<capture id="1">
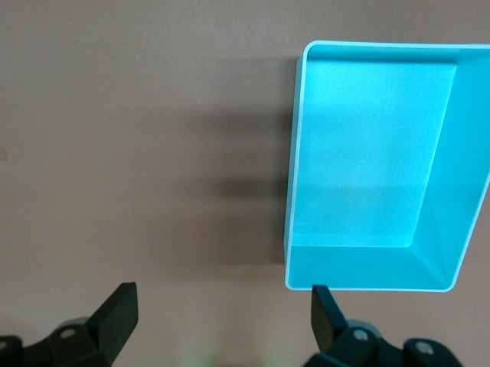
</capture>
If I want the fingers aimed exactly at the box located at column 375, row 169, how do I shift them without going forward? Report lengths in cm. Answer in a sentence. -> To aim the arm at the box located at column 375, row 169, jog it 21.3 cm to the right and 4.9 cm up.
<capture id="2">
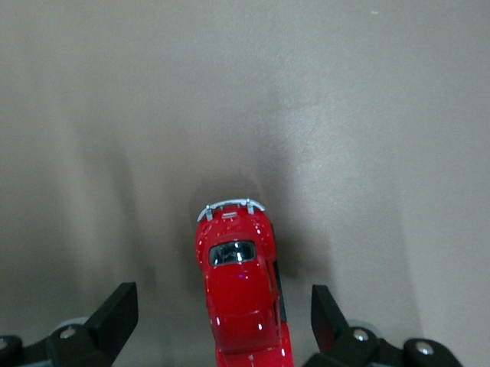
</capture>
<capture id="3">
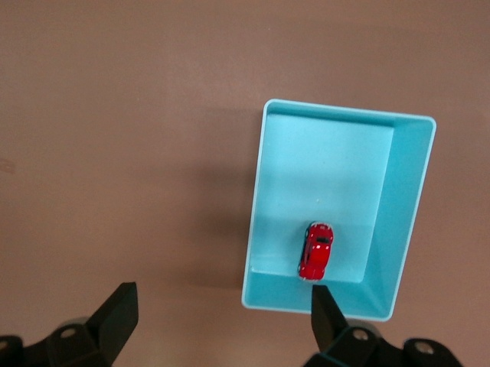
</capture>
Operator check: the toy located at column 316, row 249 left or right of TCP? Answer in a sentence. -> Horizontally, the toy located at column 316, row 249 is offset from the gripper to the right.
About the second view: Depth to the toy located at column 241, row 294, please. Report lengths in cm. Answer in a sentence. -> The toy located at column 241, row 294 is at a depth of 13.9 cm.
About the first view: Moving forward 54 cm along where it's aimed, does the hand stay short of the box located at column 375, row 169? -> nope
